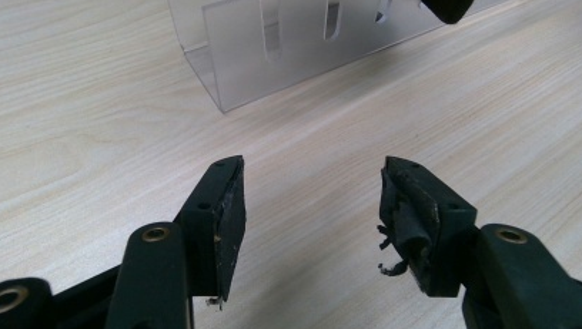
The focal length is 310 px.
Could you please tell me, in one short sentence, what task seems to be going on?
The gripper is open over a bare patch of the surface near a clear plastic object, but the exact task isn't clear.

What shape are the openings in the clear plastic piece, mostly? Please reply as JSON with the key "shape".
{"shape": "elongated slots with rounded ends"}

Is the spot at pixel (300, 44) nearer than 4 inches to the camera or not? (yes/no)
No.

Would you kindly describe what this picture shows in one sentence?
Two black gripper fingers with worn, ragged inner surfaces are held apart above a light wood-grain surface, with a transparent slotted plastic piece and part of a dark object at the top.

